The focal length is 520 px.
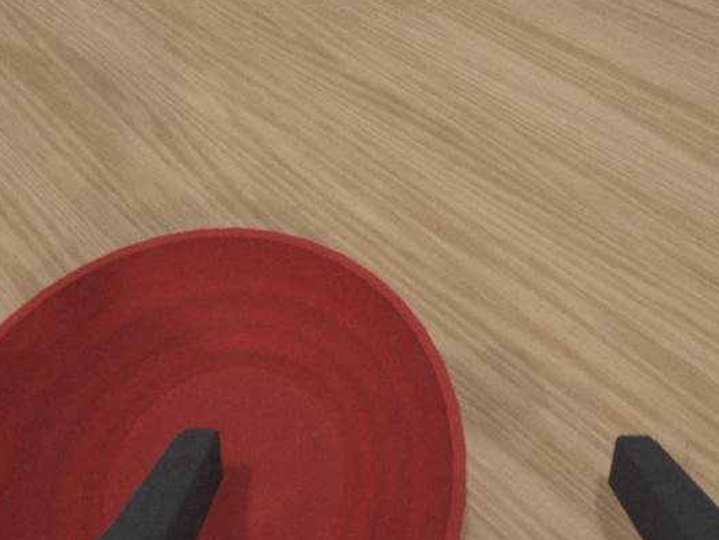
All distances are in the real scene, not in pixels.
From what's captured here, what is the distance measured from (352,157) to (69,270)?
11.5 centimetres

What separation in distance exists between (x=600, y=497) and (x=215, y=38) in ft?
0.845

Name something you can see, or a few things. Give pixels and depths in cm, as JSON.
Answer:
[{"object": "bowl", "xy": [241, 364], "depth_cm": 16.3}]

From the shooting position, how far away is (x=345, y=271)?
142 mm

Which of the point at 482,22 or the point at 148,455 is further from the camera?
the point at 482,22

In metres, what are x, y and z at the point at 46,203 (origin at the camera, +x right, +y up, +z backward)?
(-0.121, 0.026, -0.205)

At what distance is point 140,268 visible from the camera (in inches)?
5.85

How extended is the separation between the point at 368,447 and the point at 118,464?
0.071 meters

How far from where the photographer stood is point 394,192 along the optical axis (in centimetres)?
20.7

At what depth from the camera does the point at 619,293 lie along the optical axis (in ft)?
0.593

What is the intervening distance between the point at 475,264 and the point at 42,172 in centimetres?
17.6

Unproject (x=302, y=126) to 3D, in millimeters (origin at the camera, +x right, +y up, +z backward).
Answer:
(-25, 63, -228)

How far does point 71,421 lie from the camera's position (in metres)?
0.145

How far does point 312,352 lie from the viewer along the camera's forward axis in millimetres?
158

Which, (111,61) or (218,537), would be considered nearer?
(218,537)

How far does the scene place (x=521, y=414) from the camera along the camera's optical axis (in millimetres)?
158

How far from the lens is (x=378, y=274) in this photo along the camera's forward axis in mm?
186
